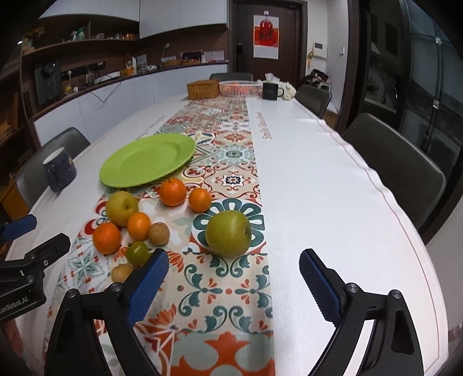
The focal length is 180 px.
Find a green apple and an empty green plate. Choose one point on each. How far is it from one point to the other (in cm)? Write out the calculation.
Green apple: at (228, 233), depth ≈ 16.7 cm
Empty green plate: at (148, 160), depth ≈ 34.6 cm
Gap across the image ≈ 21.3 cm
Depth gap = 34.6 - 16.7 = 17.9 cm
Total distance = √(gap across the image² + depth gap²) = √(21.3² + 17.9²) = 27.8 cm
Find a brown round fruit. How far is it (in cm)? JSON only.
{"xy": [158, 233], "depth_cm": 19.0}
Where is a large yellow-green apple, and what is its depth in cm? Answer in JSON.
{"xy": [121, 207], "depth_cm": 19.8}
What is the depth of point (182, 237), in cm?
21.3
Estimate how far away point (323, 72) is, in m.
1.579
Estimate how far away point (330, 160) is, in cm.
36.2
